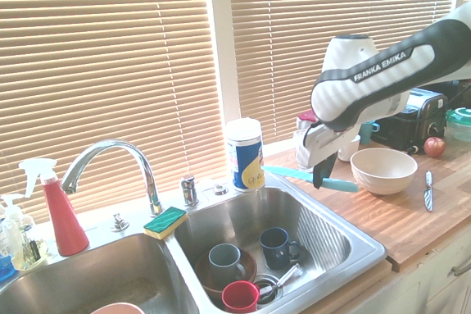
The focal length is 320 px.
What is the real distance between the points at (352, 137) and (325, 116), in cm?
26.5
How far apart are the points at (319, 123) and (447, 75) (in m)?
0.278
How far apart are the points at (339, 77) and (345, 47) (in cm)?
11.5
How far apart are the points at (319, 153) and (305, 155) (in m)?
0.042
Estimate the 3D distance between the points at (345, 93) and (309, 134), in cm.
16.7
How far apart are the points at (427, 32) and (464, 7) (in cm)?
4.6
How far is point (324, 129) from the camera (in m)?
0.655
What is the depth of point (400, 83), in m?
0.417
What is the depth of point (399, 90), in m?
0.424
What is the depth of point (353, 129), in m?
0.742
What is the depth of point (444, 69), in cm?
37.9
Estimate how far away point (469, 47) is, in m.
0.359
